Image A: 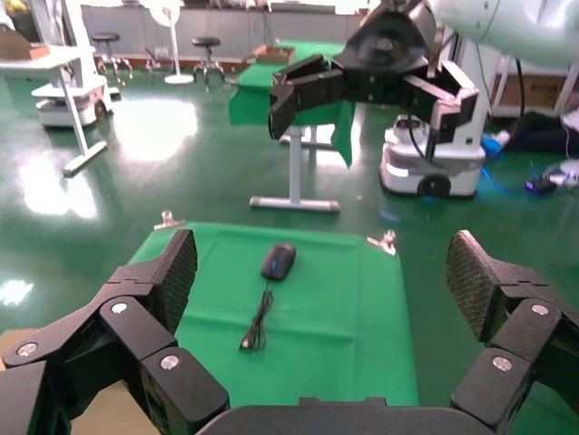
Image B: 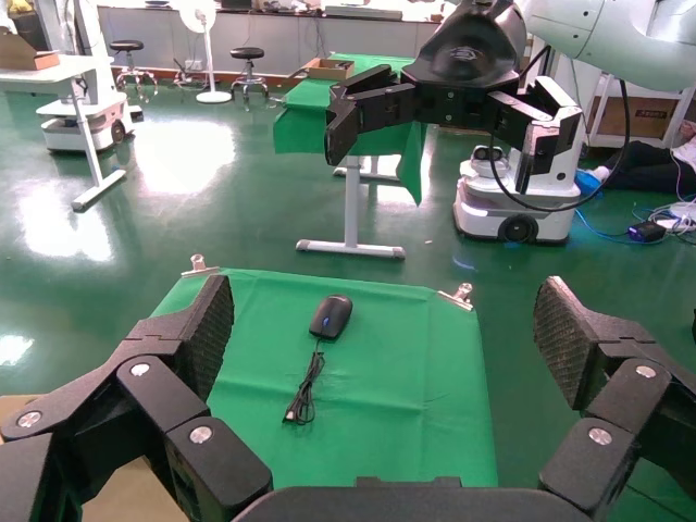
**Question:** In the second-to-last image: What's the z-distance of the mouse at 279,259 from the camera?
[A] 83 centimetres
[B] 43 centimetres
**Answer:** [A]

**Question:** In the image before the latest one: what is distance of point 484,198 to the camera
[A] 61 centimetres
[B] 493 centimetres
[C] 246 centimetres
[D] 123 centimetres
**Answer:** [C]

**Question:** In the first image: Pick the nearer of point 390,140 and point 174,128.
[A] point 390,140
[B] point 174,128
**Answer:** [A]

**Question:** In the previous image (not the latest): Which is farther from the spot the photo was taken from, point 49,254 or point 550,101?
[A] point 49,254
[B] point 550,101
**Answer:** [B]

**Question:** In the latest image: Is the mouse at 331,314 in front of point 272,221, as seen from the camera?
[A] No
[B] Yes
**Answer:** [B]

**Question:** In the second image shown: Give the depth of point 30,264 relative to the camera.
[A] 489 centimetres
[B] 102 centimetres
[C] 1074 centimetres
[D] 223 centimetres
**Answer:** [D]

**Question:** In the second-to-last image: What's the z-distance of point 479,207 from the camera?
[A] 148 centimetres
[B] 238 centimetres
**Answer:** [B]

